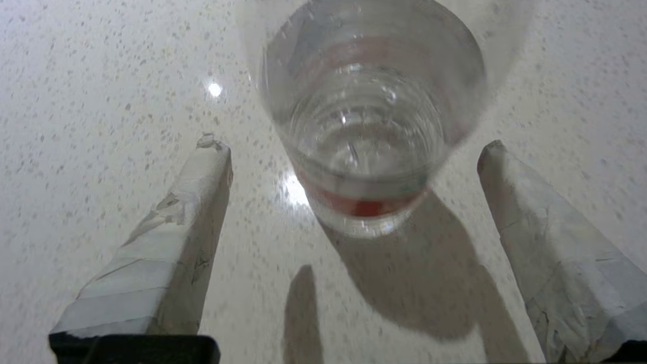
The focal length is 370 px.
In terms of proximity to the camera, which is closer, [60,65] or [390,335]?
[390,335]

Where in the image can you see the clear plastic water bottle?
[367, 104]

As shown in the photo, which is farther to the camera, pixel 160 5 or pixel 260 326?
pixel 160 5

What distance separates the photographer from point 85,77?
0.229 m

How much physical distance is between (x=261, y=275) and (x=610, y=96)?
21.7 cm

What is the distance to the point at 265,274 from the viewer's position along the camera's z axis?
0.617 ft

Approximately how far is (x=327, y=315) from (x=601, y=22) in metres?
0.234

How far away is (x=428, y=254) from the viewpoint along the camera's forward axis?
18.5 centimetres

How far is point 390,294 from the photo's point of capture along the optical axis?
0.181m

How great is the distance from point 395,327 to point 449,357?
2.9cm

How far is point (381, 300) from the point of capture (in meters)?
0.181

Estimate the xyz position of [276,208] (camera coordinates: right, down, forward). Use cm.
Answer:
(-2.6, 1.5, 19.7)

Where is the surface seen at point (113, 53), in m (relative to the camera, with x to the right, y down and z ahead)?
(-0.135, -0.083, 0.232)

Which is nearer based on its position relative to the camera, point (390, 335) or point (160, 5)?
point (390, 335)

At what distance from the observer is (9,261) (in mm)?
200

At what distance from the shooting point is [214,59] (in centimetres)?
22.5

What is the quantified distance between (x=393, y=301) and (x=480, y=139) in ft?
0.328

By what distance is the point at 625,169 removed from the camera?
0.190m
